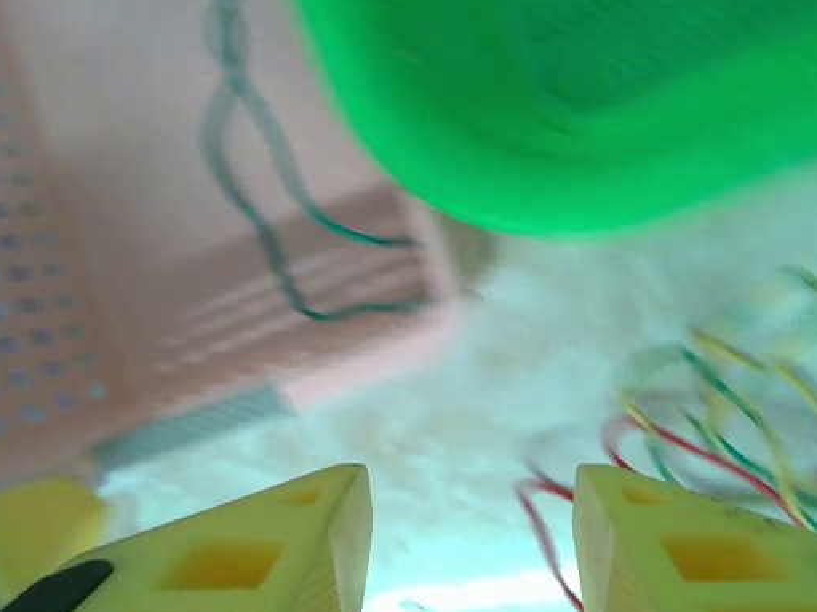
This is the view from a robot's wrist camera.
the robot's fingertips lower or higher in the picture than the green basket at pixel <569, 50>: Lower.
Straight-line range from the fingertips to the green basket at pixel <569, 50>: 18.6 centimetres.
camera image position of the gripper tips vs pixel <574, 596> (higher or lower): Higher.
